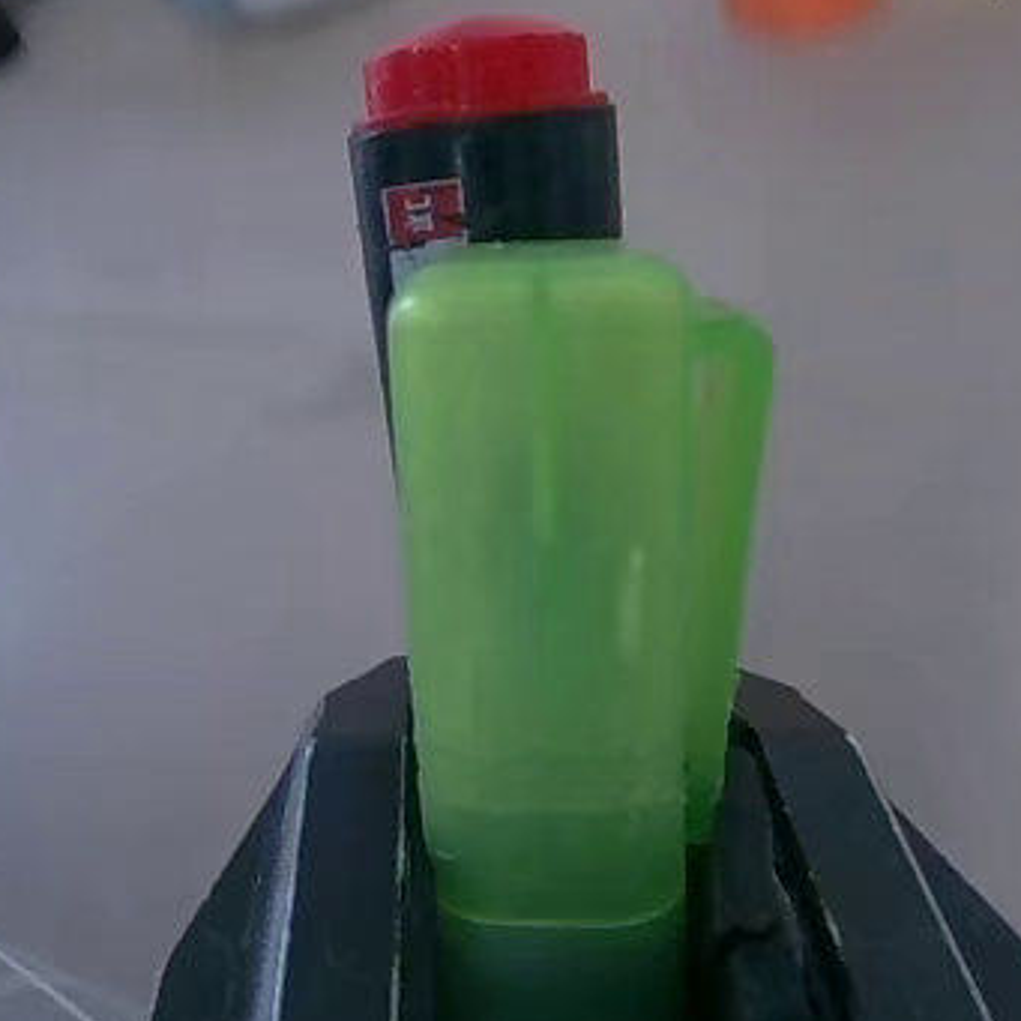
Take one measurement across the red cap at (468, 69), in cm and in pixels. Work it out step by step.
Physical size ≈ 1.5 cm
Edge pixels: (367, 81), (585, 56)
Apparent size = √((585 - 367)² + (81 - 56)²) = 219 px
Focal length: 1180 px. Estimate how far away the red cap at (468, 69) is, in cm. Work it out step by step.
Distance = focal length × physical size / apparent size = 1180 × 1.5 / 219 = 8.1 cm
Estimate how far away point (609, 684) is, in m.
0.061
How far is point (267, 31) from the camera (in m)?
0.438
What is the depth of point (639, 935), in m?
0.065
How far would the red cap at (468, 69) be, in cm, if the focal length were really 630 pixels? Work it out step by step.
Distance = focal length × physical size / apparent size = 630 × 1.5 / 219 = 4.3 cm
